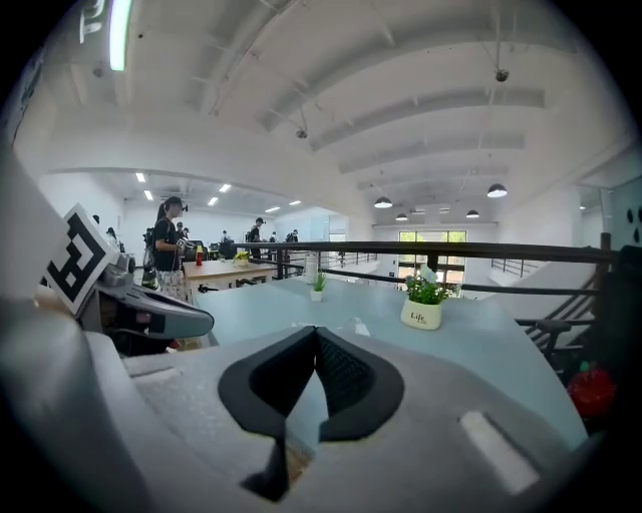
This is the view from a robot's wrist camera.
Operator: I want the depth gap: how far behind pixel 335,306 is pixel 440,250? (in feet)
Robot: 0.3 ft
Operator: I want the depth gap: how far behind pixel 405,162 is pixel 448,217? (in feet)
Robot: 3.0 ft
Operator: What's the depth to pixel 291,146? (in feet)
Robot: 10.7 ft
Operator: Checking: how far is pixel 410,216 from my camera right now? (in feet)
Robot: 17.6 ft
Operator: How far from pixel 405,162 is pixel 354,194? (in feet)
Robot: 6.6 ft
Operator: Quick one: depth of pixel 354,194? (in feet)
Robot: 16.8 ft
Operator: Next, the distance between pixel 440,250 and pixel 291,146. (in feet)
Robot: 12.7 ft
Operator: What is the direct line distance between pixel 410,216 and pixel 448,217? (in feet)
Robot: 4.7 ft
